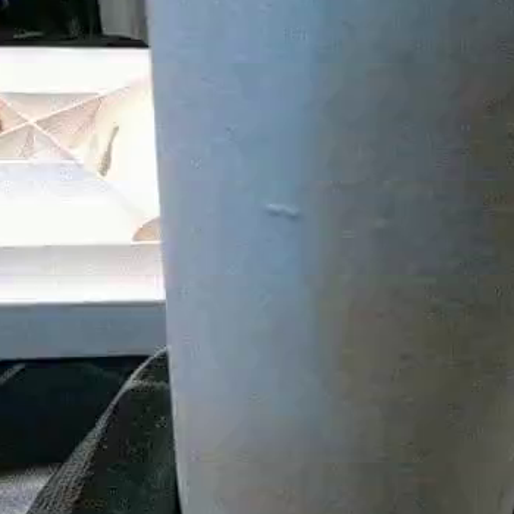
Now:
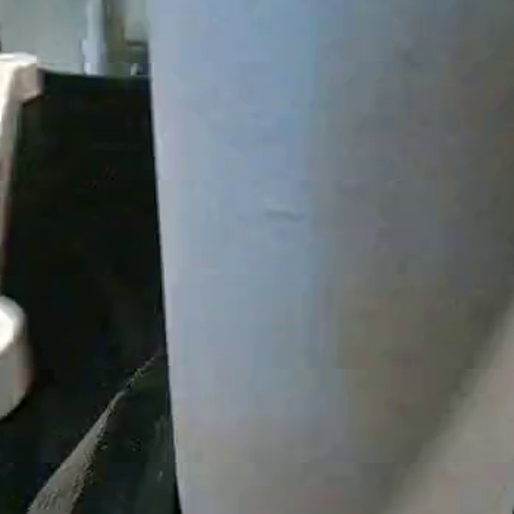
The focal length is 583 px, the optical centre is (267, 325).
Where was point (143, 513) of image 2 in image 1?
on the gripper
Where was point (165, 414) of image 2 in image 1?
on the gripper
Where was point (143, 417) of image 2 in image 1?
on the gripper
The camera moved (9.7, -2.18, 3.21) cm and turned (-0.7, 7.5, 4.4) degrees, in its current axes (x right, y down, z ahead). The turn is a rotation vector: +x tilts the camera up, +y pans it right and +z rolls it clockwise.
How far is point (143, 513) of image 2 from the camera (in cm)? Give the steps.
Match in image 1: it moves with the camera, so can't triangulate
Depth ≈ 6.5 cm
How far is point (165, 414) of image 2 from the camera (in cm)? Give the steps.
Match in image 1: it moves with the camera, so can't triangulate
Depth ≈ 7.8 cm
